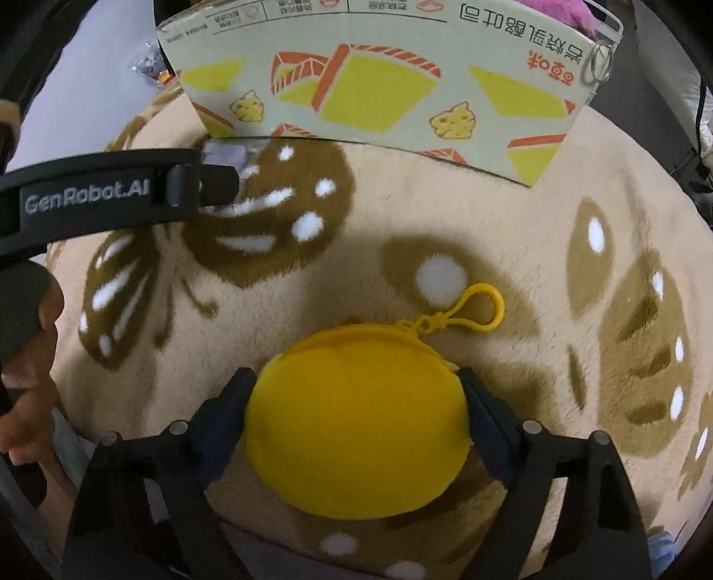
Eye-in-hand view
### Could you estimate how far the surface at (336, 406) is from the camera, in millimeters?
~85 mm

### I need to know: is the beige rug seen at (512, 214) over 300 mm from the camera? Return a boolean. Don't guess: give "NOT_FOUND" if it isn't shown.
false

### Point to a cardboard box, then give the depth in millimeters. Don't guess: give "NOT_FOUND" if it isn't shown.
(379, 89), 113 mm

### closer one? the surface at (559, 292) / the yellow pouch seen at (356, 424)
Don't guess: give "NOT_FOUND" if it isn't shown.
the yellow pouch seen at (356, 424)

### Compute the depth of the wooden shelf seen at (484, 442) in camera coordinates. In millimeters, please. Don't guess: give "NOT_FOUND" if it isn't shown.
NOT_FOUND

